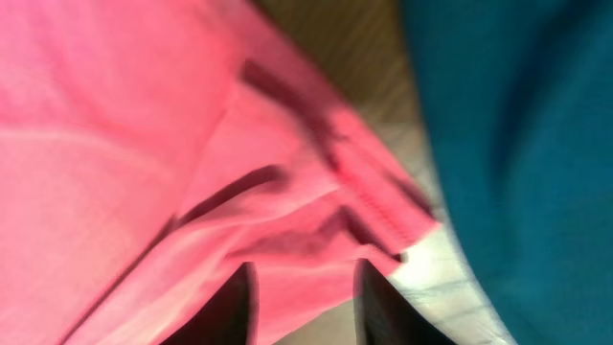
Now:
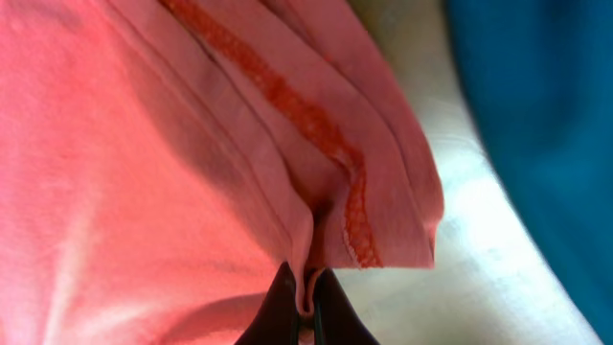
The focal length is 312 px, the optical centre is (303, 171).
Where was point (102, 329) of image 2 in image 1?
out of view
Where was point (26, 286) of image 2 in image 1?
[134, 329]
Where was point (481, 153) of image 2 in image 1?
[470, 270]
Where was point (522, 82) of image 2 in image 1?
[492, 230]
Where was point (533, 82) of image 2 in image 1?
[499, 231]
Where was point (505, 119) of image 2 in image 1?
[484, 251]
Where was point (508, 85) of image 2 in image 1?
[483, 231]
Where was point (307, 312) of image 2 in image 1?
on the gripper
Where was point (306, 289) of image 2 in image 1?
on the gripper
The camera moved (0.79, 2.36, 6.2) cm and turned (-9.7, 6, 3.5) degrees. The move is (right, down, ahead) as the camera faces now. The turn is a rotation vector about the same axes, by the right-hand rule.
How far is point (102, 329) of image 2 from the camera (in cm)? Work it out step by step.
In image 1: out of view, so can't triangulate
Depth ≈ 16.9 cm
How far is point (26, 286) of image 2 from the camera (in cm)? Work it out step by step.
In image 1: (134, 329)
Lens distortion: small
With the camera's turn undone = (134, 329) rotated by (9.7, -6, -3.5) degrees = (112, 285)
Parallax in x = 112 - 26 = 86 px
Pixels from centre = 112 - 303 = -191 px
Depth = (focal length × move right - pixels from centre × move ahead) / parallax = (312 × 0.79 - (-191) × 6.2) / 86 = (246.48 - (-1184.2)) / 86 = 1430.68 / 86 = 16.6 cm
